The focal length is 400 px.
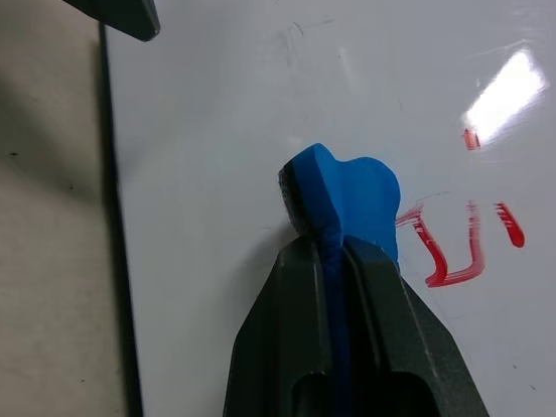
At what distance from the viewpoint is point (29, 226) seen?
0.437 feet

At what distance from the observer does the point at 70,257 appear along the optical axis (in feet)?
0.46

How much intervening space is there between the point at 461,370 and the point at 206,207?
101mm

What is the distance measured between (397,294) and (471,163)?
0.225 ft

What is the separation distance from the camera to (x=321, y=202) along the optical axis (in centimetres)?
9.8

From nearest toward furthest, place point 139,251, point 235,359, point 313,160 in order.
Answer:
point 235,359, point 313,160, point 139,251

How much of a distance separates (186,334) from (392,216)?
0.08 meters

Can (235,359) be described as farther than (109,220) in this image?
No

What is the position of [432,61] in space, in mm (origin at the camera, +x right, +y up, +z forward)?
(52, 50, 133)

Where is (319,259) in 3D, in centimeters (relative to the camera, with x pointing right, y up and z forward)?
(0.9, -1.1, 9.0)

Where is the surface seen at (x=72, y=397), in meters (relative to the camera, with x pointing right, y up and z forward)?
(-0.063, -0.058, 0.122)

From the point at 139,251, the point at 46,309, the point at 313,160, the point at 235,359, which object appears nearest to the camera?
the point at 235,359

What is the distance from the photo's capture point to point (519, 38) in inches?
4.96

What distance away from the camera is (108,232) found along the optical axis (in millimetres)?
160

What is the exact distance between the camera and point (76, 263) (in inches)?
5.59

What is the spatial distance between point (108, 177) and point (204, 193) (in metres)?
0.06

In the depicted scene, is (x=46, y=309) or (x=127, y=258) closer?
(x=46, y=309)

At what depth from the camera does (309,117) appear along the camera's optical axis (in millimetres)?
142

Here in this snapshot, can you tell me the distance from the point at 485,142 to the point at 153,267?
11.8 cm

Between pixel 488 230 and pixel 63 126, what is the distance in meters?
0.16

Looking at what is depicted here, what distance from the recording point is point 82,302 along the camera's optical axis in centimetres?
13.8

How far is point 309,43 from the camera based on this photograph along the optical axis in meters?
0.15
